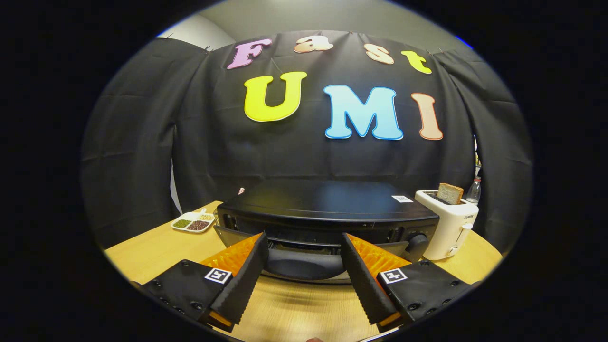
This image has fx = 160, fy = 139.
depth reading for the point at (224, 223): 7.8 inches.
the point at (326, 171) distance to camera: 25.4 inches.
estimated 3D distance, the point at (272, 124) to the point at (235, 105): 10.4 inches.
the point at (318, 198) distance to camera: 9.6 inches.
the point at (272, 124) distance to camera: 25.5 inches.
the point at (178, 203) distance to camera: 27.6 inches.
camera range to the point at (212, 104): 26.3 inches.
